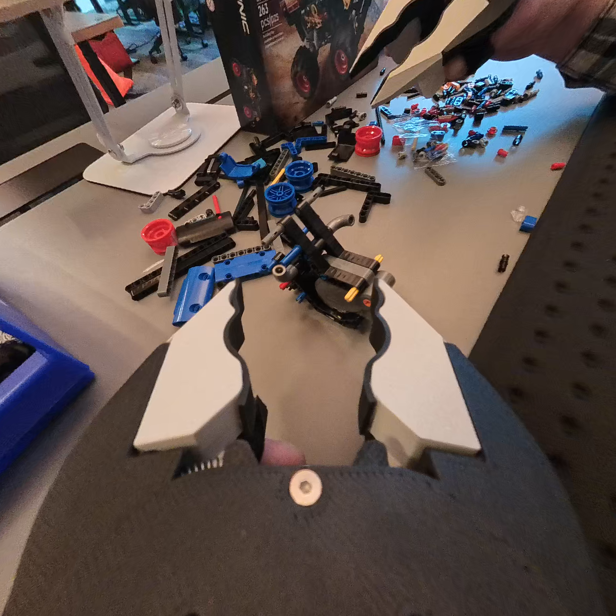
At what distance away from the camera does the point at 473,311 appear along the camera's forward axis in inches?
7.44

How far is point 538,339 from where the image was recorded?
15.4cm

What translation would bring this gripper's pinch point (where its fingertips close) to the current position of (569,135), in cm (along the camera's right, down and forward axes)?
(28.8, -17.4, 13.3)

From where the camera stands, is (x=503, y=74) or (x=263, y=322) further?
(x=503, y=74)

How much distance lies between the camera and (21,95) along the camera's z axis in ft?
2.945

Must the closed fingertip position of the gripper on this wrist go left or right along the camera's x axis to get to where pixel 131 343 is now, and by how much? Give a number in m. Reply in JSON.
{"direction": "left", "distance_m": 0.142}

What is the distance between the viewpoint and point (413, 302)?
0.653 feet

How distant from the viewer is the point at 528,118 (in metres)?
0.310

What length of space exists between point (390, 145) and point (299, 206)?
0.764 feet

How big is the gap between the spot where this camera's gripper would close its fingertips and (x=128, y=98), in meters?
3.501

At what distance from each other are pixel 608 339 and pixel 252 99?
16.37 inches

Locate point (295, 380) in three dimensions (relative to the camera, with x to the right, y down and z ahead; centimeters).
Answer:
(-0.8, 4.9, 17.7)

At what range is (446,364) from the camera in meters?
0.081

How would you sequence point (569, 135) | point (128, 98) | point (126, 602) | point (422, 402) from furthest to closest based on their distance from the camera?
point (128, 98)
point (569, 135)
point (422, 402)
point (126, 602)

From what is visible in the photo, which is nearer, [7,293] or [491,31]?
[491,31]

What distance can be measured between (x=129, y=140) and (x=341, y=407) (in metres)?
0.485

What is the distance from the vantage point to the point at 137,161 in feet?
1.169

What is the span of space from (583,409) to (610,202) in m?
0.180

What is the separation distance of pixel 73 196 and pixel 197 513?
1.451 feet

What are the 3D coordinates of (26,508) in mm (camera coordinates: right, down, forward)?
(-168, 120, 155)

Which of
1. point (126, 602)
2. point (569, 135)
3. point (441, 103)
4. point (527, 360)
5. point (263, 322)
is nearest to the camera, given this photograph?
point (126, 602)

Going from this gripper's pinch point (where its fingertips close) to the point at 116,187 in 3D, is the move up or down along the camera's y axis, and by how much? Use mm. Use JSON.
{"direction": "up", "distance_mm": 140}

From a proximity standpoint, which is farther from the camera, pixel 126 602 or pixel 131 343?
pixel 131 343

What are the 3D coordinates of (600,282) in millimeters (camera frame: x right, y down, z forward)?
(190, -16, 168)

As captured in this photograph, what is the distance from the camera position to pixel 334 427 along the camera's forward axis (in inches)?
6.28

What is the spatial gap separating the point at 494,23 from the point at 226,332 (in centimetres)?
31.0

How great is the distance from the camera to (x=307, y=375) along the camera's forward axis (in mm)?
178
